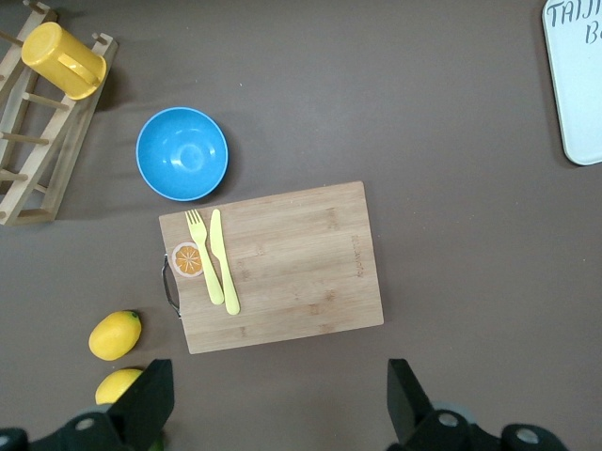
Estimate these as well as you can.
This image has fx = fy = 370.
point (213, 135) camera depth	21.5 in
point (150, 317) camera depth	24.2 in
point (155, 401) camera depth	5.3 in
point (354, 101) camera depth	22.4 in
point (241, 359) camera depth	24.5 in
